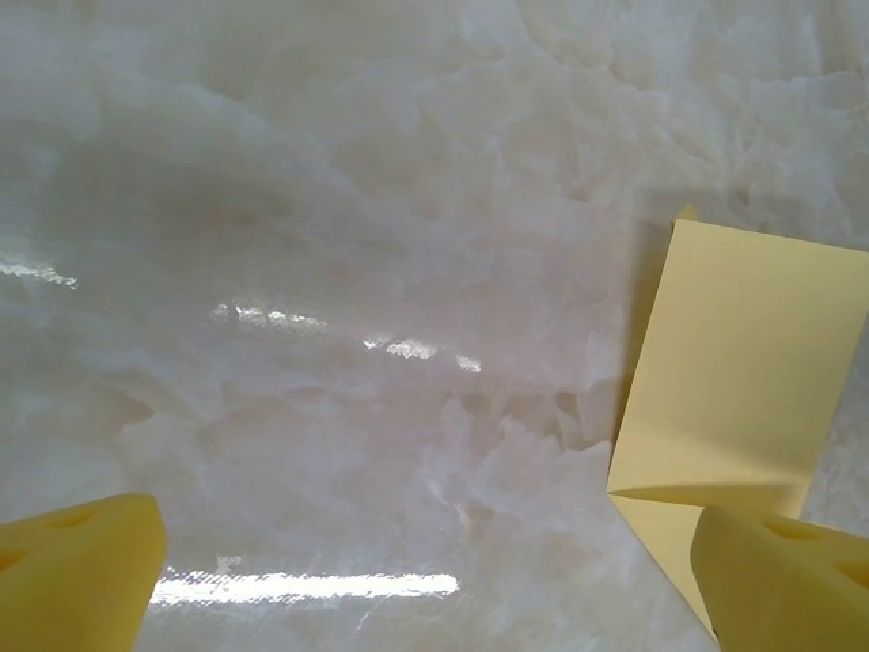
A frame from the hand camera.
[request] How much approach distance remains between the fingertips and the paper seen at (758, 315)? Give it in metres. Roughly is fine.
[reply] 0.09
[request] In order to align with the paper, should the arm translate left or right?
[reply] right
